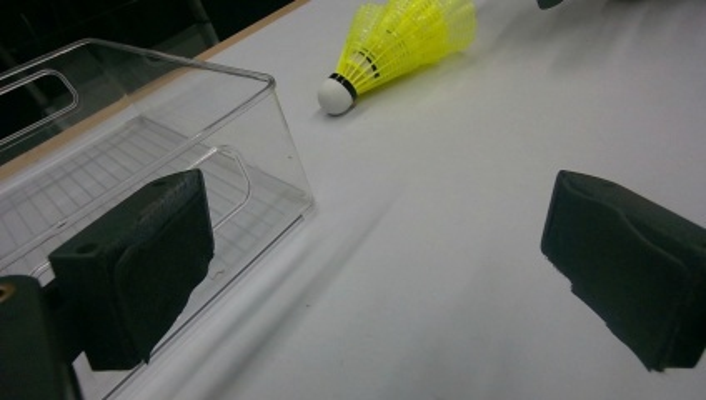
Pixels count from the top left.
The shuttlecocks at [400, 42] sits 27.9 centimeters from the camera.
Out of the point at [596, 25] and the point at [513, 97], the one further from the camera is the point at [596, 25].
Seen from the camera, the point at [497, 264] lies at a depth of 16.2 centimeters.
